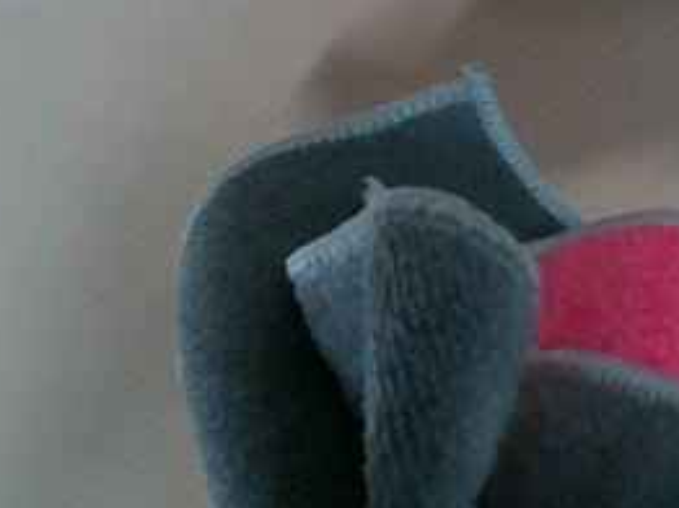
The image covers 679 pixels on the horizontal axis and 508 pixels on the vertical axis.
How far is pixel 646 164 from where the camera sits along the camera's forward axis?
29.8cm

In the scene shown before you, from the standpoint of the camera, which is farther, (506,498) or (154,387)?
(154,387)

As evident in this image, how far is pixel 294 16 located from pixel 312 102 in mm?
28

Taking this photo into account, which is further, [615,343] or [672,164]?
[672,164]

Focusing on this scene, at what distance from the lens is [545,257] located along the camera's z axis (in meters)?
0.181

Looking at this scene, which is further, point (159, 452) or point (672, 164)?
point (159, 452)

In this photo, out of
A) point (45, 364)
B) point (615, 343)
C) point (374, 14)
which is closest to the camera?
point (615, 343)

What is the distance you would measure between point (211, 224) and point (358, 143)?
0.031 m

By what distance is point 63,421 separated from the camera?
396 mm

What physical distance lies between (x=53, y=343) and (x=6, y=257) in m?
0.038

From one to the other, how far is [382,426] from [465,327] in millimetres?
16

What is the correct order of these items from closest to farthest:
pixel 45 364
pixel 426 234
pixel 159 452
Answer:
1. pixel 426 234
2. pixel 45 364
3. pixel 159 452

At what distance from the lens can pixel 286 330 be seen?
7.13 inches

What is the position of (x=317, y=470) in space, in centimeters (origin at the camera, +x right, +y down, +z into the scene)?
(-0.3, 3.4, 16.6)

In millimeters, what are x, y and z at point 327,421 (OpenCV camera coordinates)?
(-1, 27, 172)

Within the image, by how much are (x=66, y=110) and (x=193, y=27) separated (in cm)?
4.9

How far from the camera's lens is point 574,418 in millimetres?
148

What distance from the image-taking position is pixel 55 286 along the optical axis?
35.4cm

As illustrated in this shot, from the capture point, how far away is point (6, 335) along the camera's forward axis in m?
0.371

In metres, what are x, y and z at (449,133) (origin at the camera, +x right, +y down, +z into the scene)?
(0.021, -0.023, 0.186)

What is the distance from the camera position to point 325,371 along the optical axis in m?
0.177

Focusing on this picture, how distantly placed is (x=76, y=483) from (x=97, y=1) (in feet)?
0.689

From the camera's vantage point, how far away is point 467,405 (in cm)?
12.8
